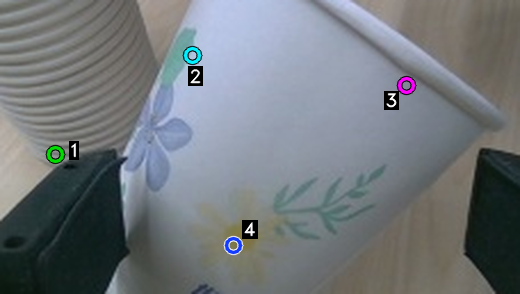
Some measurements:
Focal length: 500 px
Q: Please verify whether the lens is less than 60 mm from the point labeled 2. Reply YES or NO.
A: NO.
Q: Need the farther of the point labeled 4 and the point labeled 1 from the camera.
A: The point labeled 1.
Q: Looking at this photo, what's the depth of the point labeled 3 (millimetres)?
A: 71 mm.
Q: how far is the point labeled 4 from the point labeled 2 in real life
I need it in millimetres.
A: 33 mm.
